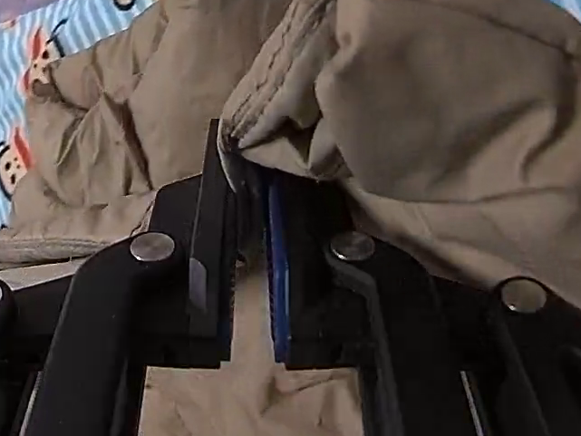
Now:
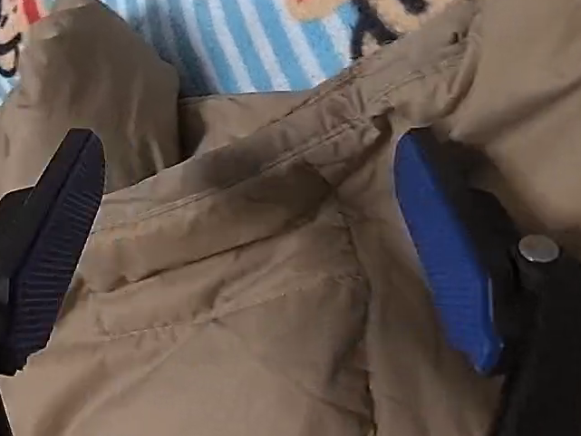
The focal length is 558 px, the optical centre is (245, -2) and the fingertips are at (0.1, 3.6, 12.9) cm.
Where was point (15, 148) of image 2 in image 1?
[152, 56]
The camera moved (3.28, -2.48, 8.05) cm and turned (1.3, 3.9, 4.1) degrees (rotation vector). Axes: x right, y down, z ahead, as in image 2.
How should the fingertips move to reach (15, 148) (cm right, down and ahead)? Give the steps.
Same point in image 1: (152, 56)
Lens distortion: too large to triangulate
Depth by eye ≈ 18.3 cm
Right of the camera ≈ -8.2 cm
Down from the camera ≈ 5.4 cm
Offset = (right, down, depth) − fingertips = (-8.2, 5.4, 18.3) − (0.1, 3.6, 12.9) = (-8.3, 1.8, 5.4) cm
If I closed now, would that point be between the fingertips? no
